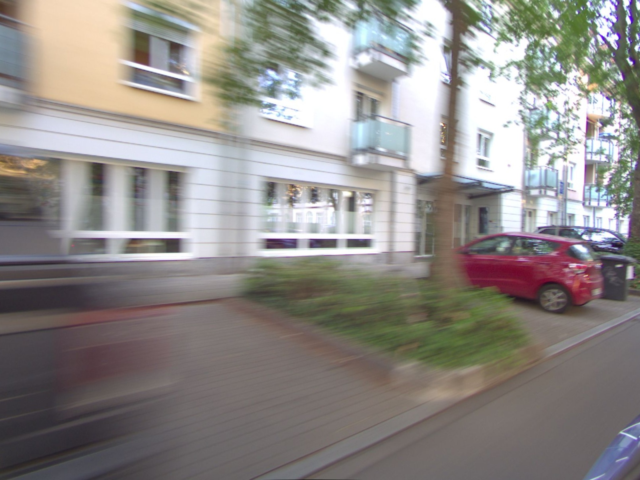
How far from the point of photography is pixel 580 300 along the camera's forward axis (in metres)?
7.58

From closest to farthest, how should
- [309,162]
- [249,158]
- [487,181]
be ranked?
[249,158] → [309,162] → [487,181]

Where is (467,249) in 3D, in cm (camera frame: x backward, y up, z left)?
(-897, -21, -330)

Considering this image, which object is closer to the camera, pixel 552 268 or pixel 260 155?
pixel 552 268

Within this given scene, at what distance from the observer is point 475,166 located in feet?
54.7

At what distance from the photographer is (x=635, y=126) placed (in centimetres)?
1187

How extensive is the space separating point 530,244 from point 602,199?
22.3 m

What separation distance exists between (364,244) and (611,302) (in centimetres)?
830

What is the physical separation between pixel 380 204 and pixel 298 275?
7.49 m

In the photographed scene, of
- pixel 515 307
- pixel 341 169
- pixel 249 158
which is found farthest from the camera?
pixel 341 169

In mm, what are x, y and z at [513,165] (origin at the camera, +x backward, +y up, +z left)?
(-18889, 3394, -9103)

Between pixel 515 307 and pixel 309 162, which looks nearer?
pixel 515 307

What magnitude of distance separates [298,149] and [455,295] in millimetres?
5357

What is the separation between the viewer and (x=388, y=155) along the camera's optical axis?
1173 centimetres

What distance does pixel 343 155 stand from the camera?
11725 millimetres

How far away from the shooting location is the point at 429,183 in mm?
16155

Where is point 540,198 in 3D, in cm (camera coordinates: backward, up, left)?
(-2106, 211, -1159)

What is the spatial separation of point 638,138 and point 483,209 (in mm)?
9394

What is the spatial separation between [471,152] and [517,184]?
2.69 meters

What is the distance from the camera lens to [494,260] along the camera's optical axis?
8729 millimetres

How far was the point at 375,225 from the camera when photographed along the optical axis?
1306 cm

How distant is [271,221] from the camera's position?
1050 centimetres
